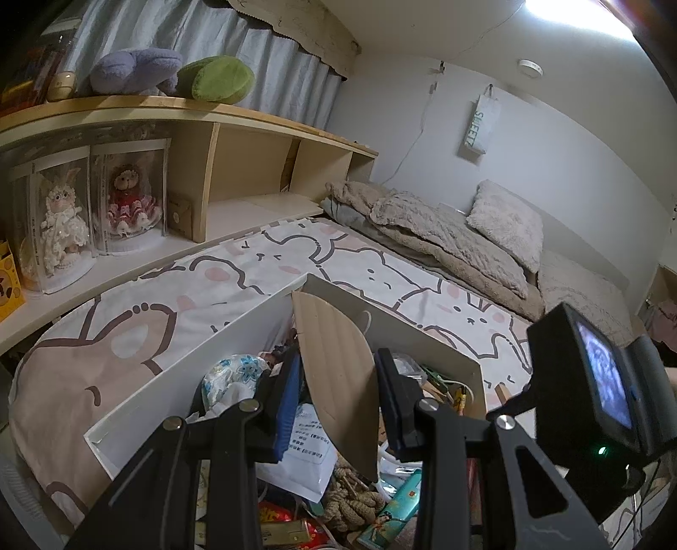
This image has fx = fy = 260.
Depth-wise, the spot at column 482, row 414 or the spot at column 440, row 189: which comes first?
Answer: The spot at column 482, row 414.
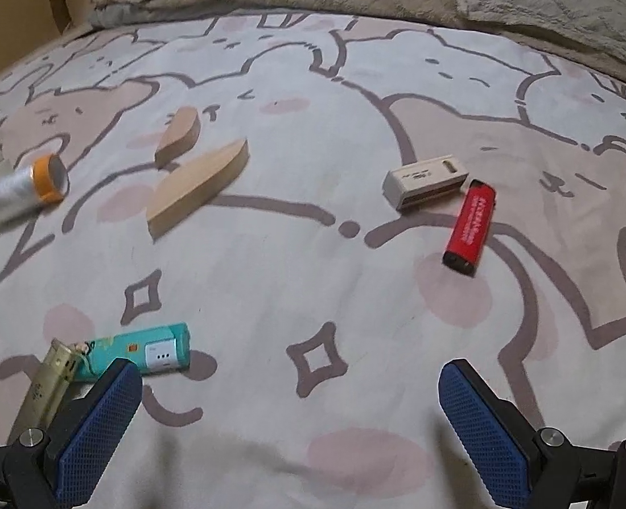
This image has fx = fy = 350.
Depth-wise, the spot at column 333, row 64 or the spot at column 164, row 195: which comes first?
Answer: The spot at column 164, row 195.
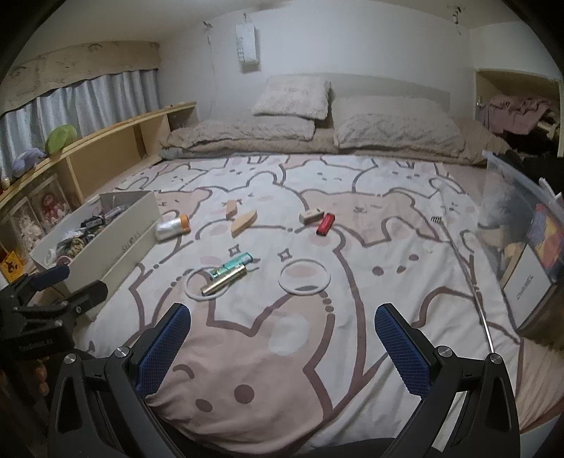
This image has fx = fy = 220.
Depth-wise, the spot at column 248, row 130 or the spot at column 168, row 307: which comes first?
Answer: The spot at column 168, row 307.
